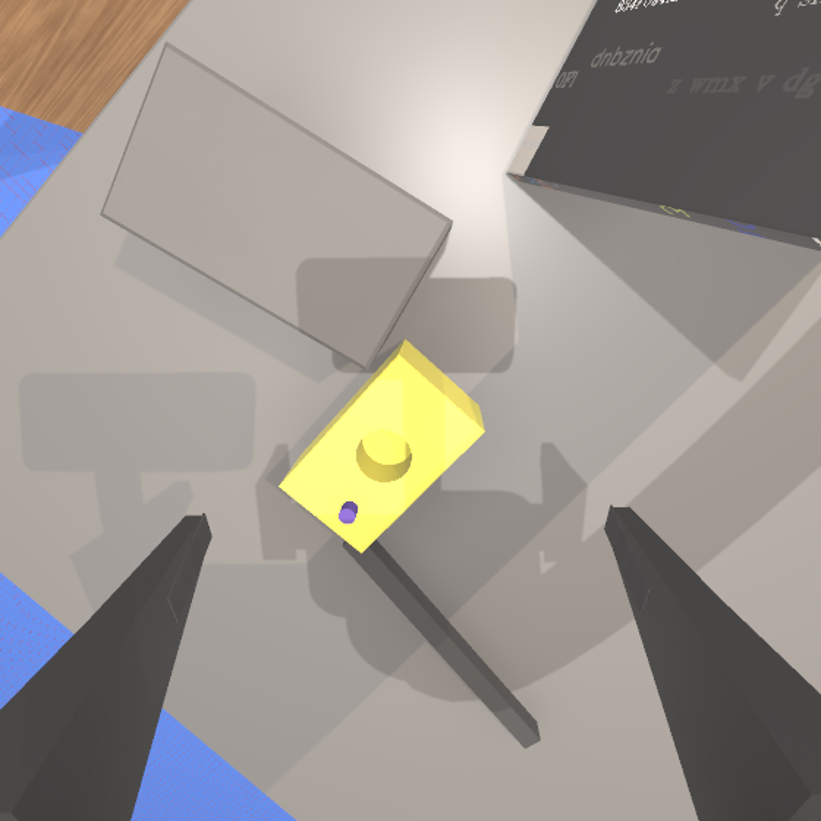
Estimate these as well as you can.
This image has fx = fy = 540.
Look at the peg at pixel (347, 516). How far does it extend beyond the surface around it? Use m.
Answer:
0.007 m
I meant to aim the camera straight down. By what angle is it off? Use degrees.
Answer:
17 deg
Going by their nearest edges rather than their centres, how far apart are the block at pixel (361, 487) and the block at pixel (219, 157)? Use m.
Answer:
0.005 m
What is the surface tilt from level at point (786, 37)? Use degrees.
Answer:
62 deg
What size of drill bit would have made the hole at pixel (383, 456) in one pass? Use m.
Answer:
0.021 m
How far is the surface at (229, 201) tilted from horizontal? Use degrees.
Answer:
0 deg
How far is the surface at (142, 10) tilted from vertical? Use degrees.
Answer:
0 deg
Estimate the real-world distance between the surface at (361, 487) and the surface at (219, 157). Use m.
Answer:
0.119 m
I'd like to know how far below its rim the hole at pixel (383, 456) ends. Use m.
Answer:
0.018 m
